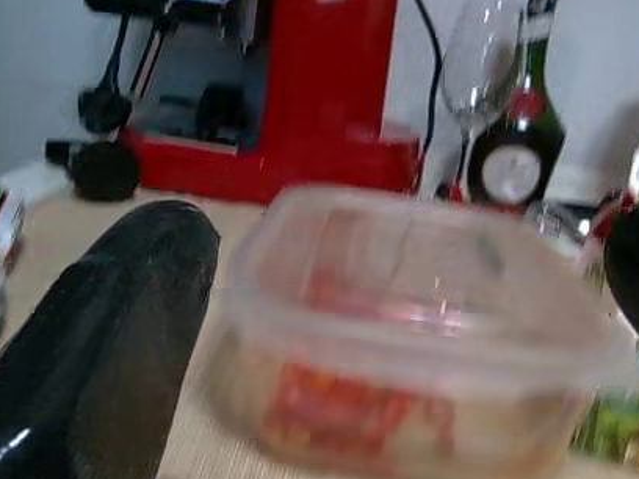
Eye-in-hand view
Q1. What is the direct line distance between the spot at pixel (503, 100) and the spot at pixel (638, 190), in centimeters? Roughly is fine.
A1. 39

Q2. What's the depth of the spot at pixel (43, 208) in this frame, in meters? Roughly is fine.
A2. 0.44

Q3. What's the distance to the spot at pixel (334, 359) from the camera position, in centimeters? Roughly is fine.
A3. 18

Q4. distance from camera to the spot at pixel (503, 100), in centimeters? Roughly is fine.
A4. 60

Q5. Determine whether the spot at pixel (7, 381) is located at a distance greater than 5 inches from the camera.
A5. No

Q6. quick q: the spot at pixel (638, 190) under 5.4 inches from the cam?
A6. No

